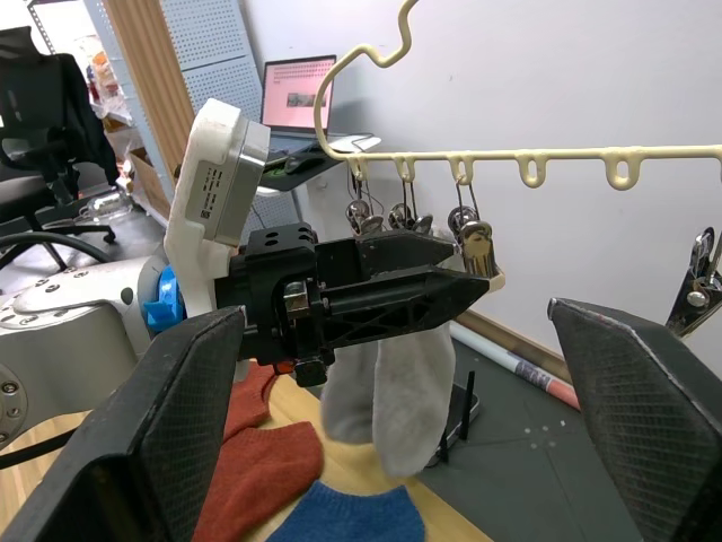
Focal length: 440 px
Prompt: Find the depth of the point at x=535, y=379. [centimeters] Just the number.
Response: 114.5

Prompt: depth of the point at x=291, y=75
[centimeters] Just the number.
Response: 134.8

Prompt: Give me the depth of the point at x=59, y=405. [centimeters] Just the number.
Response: 18.9

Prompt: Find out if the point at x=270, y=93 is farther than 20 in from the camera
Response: yes

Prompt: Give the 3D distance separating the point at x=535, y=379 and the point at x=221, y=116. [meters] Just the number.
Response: 1.171

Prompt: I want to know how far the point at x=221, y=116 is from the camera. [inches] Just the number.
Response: 5.9

